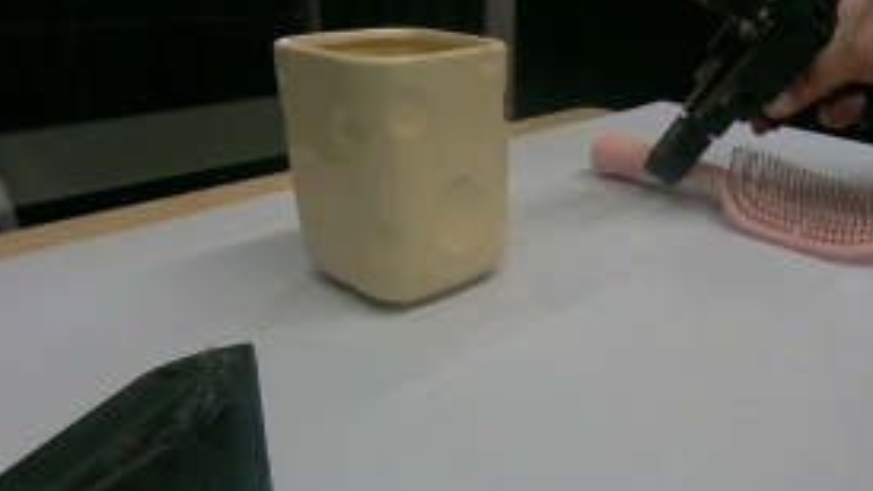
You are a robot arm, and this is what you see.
- Is it false or true that the cup at (390, 90) lies on the side of the pink hairbrush at (842, 221) opposite the right?
- True
- Reading across the image the way English is read, which one comes earlier, the pink hairbrush at (842, 221) or the cup at (390, 90)?
- The cup
- If you set aside whichever of the cup at (390, 90) and the pink hairbrush at (842, 221) is farther from the camera, is the cup at (390, 90) what remains?
- Yes
